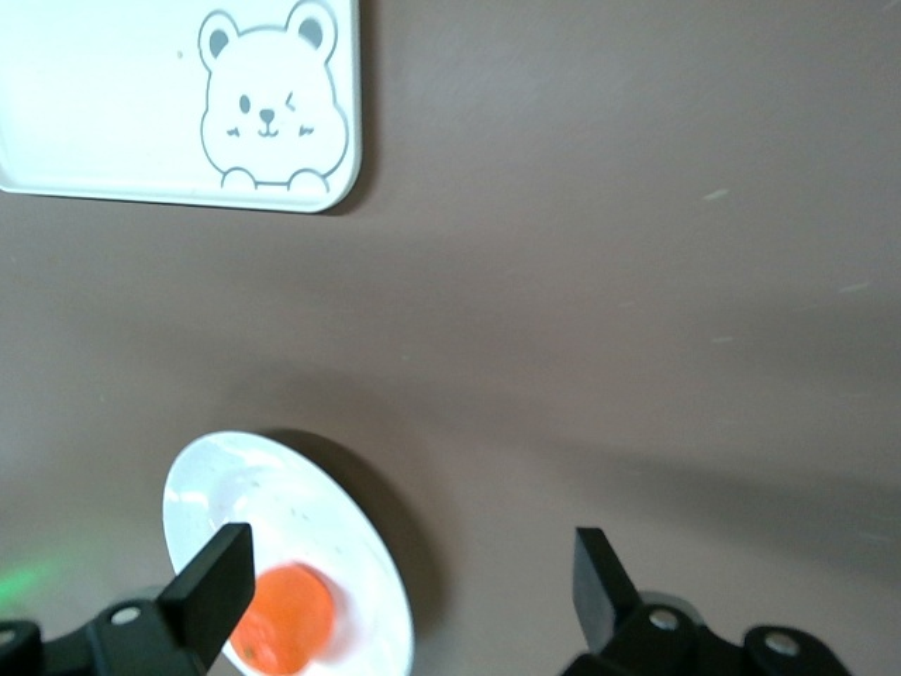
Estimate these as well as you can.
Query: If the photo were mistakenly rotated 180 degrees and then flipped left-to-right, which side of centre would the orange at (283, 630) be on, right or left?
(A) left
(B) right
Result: A
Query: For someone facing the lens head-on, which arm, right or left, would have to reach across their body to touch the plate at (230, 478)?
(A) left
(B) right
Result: A
